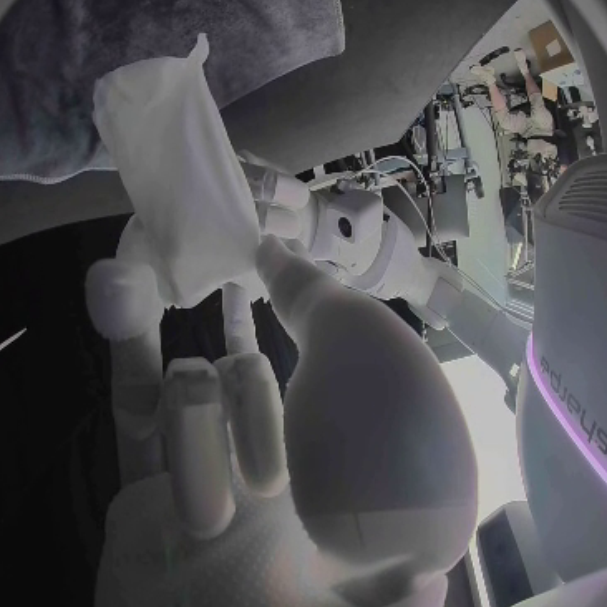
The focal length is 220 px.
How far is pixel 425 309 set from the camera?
16.32 inches

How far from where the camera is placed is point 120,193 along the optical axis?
0.891 feet

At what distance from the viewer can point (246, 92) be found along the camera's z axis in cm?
21.2

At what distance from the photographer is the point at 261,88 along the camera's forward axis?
0.226 metres

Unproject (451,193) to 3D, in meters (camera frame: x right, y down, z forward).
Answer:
(0.949, -0.588, 1.217)

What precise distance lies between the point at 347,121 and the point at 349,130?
0.048 metres

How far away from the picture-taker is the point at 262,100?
0.250 m

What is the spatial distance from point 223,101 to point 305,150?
0.313 meters

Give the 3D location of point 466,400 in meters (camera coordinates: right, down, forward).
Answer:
(1.445, 0.630, 1.584)

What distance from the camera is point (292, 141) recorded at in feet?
1.387

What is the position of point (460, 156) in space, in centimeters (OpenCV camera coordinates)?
(88.2, -68.5, 101.0)

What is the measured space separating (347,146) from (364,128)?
4.29 inches

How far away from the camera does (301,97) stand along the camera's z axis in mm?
270

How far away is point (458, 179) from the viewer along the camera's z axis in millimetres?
1189

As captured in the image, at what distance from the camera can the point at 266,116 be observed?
0.293 m

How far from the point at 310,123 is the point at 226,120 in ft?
0.547
